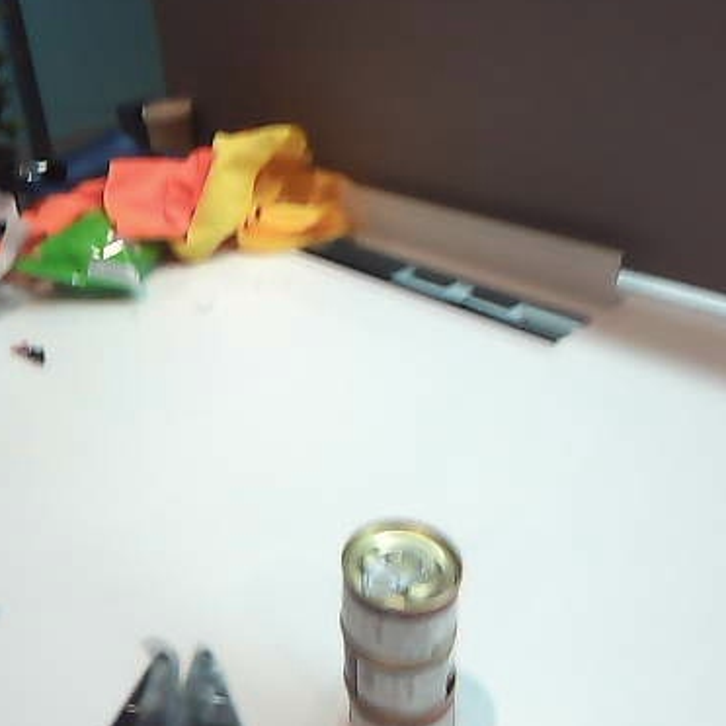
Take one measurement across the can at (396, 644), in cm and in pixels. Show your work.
Physical size ≈ 5.1 cm
Opposite edges: (342, 644), (455, 644)
Size in pixels = 455 - 342 = 113 px
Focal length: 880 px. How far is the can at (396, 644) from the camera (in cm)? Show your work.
Depth = focal length · physical size / size in pixels = 880 · 5.1 / 113 = 39.7 cm
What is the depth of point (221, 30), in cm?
113.8
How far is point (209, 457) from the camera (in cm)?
66.9
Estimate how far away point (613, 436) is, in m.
0.644
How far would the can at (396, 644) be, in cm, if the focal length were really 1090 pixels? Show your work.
Depth = focal length · physical size / size in pixels = 1090 · 5.1 / 113 = 49.2 cm
